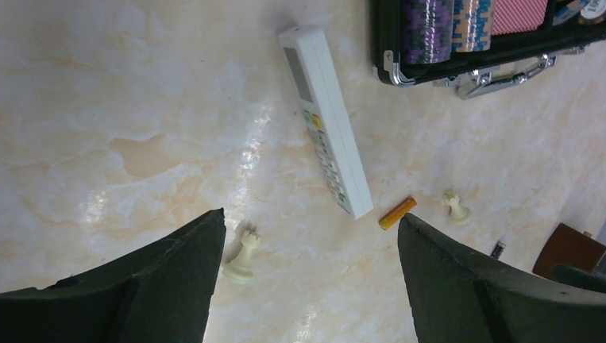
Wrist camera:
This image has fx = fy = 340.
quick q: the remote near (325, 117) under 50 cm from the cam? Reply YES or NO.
YES.
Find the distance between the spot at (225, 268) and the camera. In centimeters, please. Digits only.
27
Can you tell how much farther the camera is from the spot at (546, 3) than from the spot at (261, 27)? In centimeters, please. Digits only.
9
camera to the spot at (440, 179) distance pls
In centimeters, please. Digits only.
36
